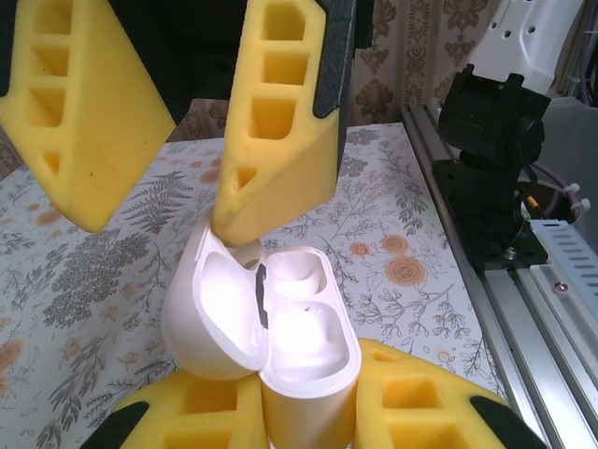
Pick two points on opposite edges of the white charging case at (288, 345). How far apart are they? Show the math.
Physical span ≈ 3.8 cm
Edges: (164, 302), (359, 370)
Apparent span = √((359 − 164)² + (370 − 302)²) = 207 px
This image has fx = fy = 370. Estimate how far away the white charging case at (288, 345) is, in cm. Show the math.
Distance from the camera = focal length × physical span / apparent span = 370 × 3.8 / 207 = 6.8 cm
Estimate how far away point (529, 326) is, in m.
0.303
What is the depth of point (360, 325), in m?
0.323
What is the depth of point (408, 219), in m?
0.428
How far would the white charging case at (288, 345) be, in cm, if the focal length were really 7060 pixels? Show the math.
Distance from the camera = focal length × physical span / apparent span = 7060 × 3.8 / 207 = 129.6 cm
